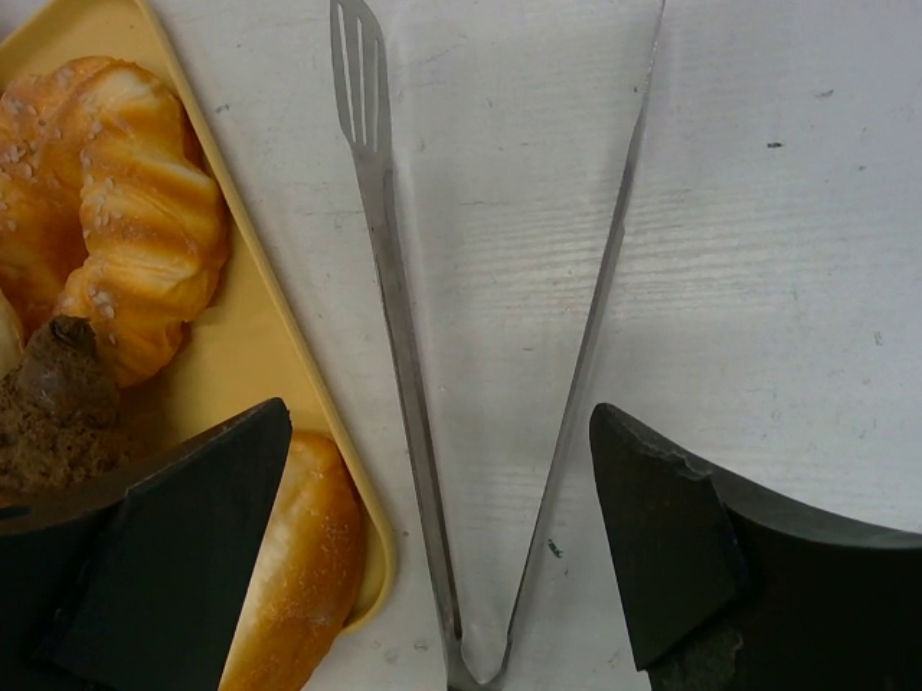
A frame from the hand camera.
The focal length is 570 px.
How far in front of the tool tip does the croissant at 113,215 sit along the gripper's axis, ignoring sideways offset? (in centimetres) It's 9.2 cm.
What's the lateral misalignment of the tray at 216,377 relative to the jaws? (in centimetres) I'd say 10.4 cm left.
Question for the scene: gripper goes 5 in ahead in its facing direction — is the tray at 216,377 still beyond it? No
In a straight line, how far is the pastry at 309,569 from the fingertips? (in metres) That's about 0.091 m.
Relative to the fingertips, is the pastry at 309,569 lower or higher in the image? The pastry at 309,569 is lower in the image.
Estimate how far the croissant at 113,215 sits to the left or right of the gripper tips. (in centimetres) About 12.6 cm left.
